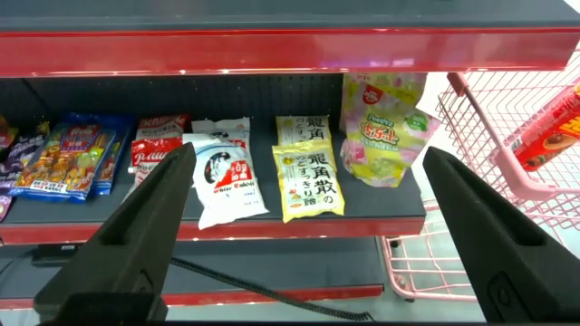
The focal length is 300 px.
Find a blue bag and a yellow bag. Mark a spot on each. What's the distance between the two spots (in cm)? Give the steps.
Blue bag: at (67, 155), depth: about 64.3 cm
Yellow bag: at (308, 167), depth: about 64.0 cm
Offset in the image plane: about 52.8 cm
Depth offset = 64.3 - 64.0 = 0.3 cm
Distance = sqrt(offset in the image plane^2 + depth offset^2) = sqrt(52.8^2 + 0.3^2) = 52.8 cm
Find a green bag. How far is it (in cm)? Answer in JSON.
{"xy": [385, 127], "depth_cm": 55.1}
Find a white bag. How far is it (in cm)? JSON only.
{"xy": [225, 172], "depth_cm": 59.5}
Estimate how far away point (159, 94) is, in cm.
69.0
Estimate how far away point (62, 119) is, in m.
0.71
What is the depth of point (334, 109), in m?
0.74
